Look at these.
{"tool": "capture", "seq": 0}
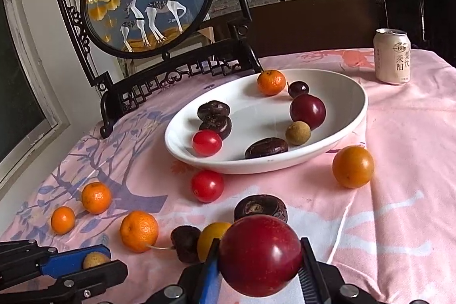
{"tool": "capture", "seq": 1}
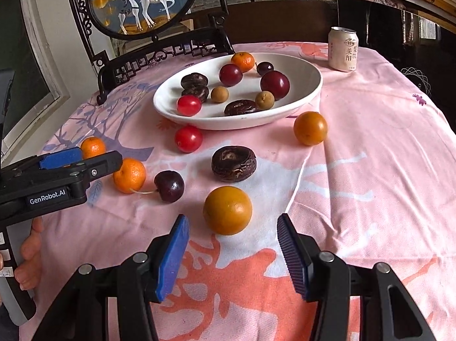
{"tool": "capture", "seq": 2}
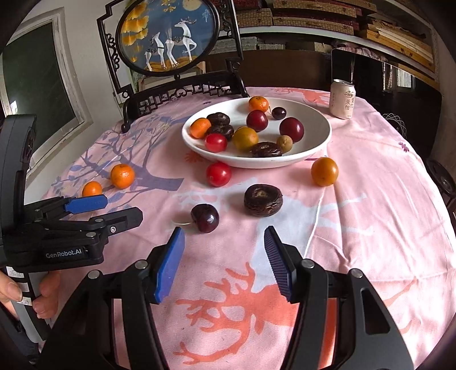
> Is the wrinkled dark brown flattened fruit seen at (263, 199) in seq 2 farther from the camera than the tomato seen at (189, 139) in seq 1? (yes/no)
No.
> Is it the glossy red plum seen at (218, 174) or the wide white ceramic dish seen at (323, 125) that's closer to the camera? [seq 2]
glossy red plum
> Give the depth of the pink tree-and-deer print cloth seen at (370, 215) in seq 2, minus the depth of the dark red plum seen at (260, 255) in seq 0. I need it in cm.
5.6
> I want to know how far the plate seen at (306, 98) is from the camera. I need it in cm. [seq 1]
20.5
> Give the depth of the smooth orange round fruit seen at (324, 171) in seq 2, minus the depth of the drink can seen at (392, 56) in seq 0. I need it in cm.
-12.8
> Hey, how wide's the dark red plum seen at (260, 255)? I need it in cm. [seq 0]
3.7
